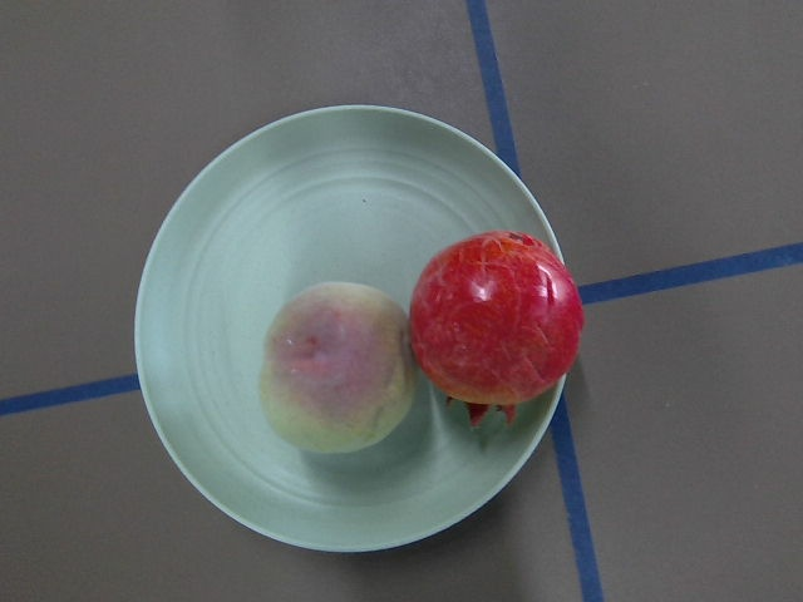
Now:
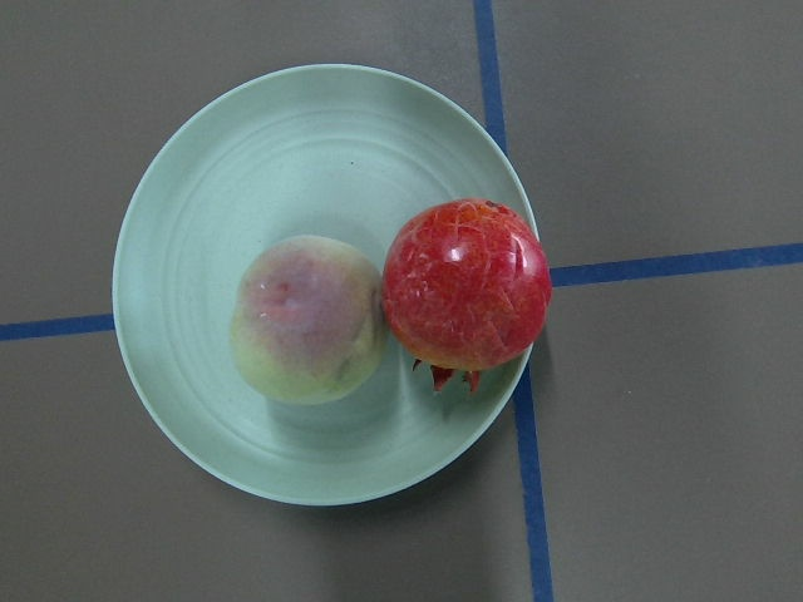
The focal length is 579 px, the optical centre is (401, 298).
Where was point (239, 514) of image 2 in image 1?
[282, 564]
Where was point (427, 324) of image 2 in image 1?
[461, 365]
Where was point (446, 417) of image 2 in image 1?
[483, 448]
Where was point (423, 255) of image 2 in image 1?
[451, 296]
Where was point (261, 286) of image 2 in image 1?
[288, 341]
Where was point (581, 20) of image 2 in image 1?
[581, 36]
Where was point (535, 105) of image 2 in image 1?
[543, 126]
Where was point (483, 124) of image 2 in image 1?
[494, 149]
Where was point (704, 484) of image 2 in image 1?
[752, 496]
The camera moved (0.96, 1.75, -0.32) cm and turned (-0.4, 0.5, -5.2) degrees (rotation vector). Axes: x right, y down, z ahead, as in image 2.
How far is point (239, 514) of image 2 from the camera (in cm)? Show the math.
Match in image 1: (282, 564)
Lens distortion: small
Without the rotation = (282, 564) rotated by (0.4, -0.5, 5.2) degrees = (254, 548)
Parallax in y = 548 - 514 = 34 px
Pixels from centre = 548 - 298 = 250 px
Depth = (focal length * move down - pixels from centre * move ahead) / parallax = (579 * 1.75 - 250 * (-0.32)) / 34 = (1013.25 - (-80)) / 34 = 1093.25 / 34 = 32.2 cm
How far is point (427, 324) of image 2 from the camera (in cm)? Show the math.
Match in image 1: (461, 365)
Lens distortion: small
Without the rotation = (461, 365) rotated by (0.4, -0.5, 5.2) degrees = (450, 366)
Parallax in y = 366 - 324 = 42 px
Pixels from centre = 366 - 298 = 68 px
Depth = (focal length * move down - pixels from centre * move ahead) / parallax = (579 * 1.75 - 68 * (-0.32)) / 42 = (1013.25 - (-21.76)) / 42 = 1035.01 / 42 = 24.6 cm
